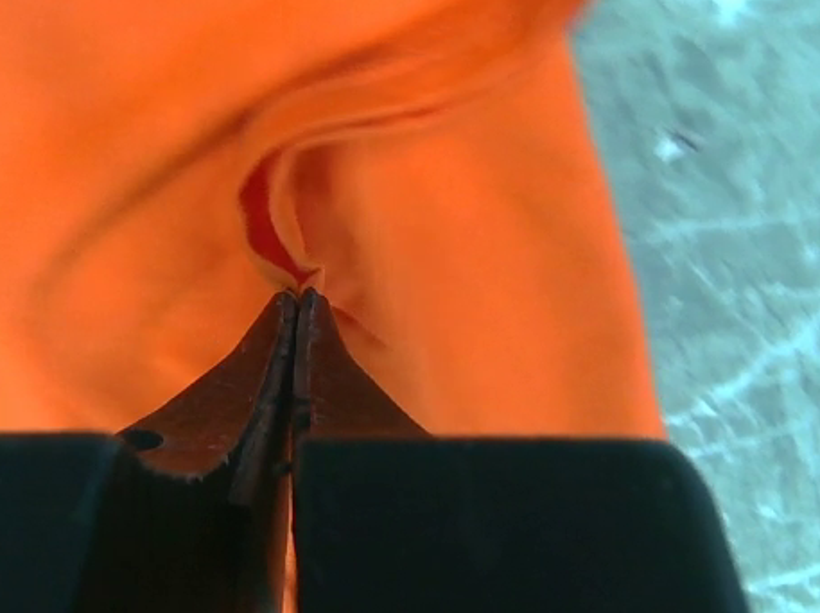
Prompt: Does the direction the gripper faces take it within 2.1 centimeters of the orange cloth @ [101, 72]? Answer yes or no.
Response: no

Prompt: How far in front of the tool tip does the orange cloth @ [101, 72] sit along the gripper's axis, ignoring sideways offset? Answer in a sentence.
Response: The forward offset of the orange cloth @ [101, 72] from the gripper's fingertips along the tool axis is 4.2 centimeters.

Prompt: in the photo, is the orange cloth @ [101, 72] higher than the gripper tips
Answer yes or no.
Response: Yes.

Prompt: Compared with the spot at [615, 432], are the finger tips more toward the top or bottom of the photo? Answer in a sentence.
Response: The finger tips are closer to the top edge than the spot at [615, 432].

